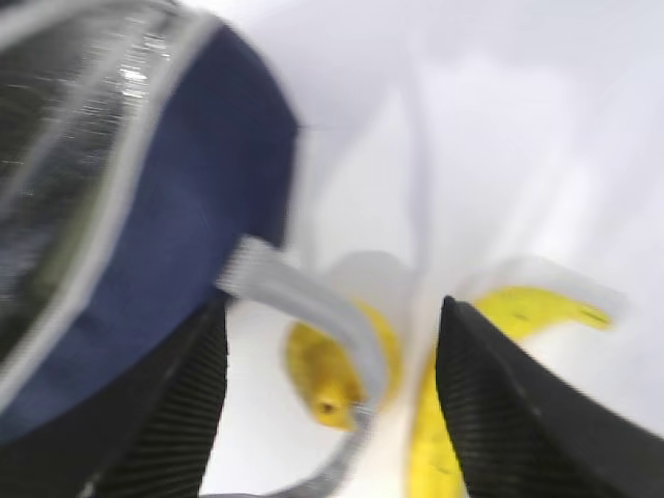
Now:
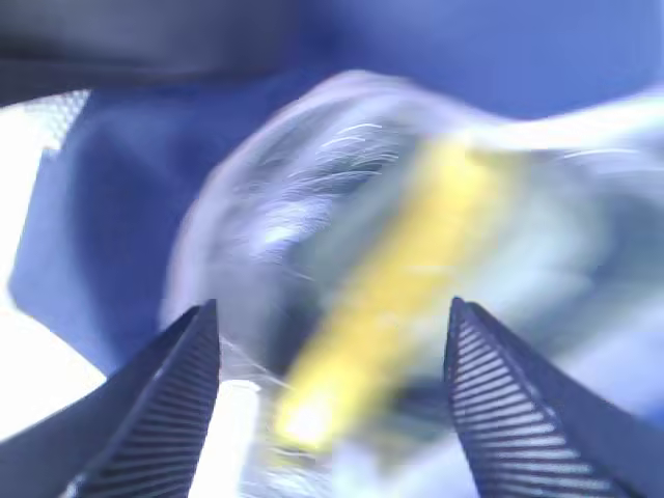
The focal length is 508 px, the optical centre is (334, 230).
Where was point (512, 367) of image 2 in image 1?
on the gripper
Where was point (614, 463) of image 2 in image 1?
on the gripper
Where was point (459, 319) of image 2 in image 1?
on the gripper
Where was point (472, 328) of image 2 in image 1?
on the gripper
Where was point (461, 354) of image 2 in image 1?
on the gripper
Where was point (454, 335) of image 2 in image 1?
on the gripper
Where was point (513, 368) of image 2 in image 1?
on the gripper
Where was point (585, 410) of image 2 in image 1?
on the gripper
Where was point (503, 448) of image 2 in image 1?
on the gripper
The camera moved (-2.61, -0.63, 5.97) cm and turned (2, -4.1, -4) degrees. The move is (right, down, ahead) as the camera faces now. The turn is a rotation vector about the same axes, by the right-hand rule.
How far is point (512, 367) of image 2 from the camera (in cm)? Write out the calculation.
Same point in image 1: it moves with the camera, so can't triangulate
Depth ≈ 8.8 cm
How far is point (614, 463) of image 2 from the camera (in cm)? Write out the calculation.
Same point in image 1: it moves with the camera, so can't triangulate
Depth ≈ 6.2 cm
